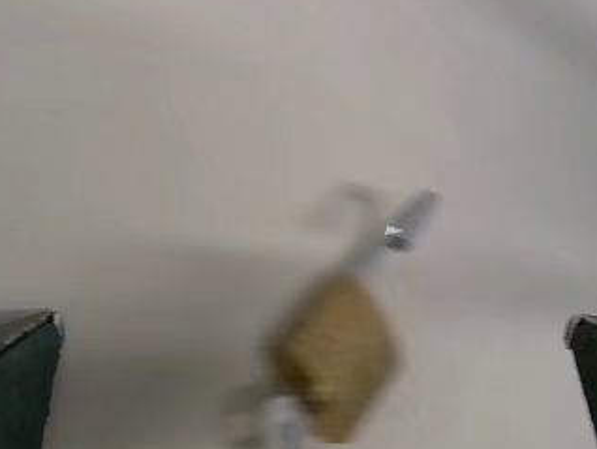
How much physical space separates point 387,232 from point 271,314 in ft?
0.12

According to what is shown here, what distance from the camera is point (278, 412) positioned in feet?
0.41

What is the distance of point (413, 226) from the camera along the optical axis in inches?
6.32

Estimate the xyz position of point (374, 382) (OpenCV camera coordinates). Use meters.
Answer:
(0.015, 0.031, 0.144)

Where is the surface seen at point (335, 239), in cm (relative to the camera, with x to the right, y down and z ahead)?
(0.7, 0.3, 14.3)

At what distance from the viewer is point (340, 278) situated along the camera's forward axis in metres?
0.14

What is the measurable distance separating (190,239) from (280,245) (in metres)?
0.02

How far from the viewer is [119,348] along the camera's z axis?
0.10 meters

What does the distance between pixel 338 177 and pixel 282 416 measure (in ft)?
0.15

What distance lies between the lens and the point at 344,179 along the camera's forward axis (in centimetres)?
14.6

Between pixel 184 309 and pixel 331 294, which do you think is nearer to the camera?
pixel 184 309

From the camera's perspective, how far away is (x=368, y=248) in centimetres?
14.9

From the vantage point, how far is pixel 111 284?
104 mm

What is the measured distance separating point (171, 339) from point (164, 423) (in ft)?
0.04

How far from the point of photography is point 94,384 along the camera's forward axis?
99mm

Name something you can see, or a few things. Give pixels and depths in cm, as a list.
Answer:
- padlock (335, 357): 13.6 cm

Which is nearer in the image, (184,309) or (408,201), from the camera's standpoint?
(184,309)
